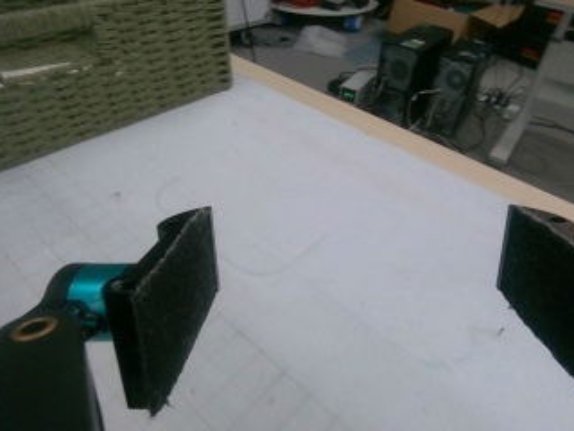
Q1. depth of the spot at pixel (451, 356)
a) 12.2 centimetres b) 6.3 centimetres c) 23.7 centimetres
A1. c) 23.7 centimetres

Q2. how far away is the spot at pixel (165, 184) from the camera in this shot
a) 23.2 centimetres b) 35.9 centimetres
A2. b) 35.9 centimetres

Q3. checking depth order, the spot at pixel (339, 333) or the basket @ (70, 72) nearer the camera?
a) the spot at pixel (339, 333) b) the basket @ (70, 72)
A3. a) the spot at pixel (339, 333)

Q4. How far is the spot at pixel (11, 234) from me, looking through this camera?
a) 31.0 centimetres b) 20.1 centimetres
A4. a) 31.0 centimetres

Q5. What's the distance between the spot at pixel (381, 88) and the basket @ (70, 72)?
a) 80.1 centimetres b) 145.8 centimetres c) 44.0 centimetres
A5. b) 145.8 centimetres

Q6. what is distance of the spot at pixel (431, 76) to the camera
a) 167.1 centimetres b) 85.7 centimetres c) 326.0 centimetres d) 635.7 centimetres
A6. a) 167.1 centimetres

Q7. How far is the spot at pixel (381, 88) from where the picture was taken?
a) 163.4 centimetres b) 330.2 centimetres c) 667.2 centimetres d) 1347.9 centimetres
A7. a) 163.4 centimetres

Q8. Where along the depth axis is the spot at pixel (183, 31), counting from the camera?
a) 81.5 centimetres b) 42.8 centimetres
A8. b) 42.8 centimetres

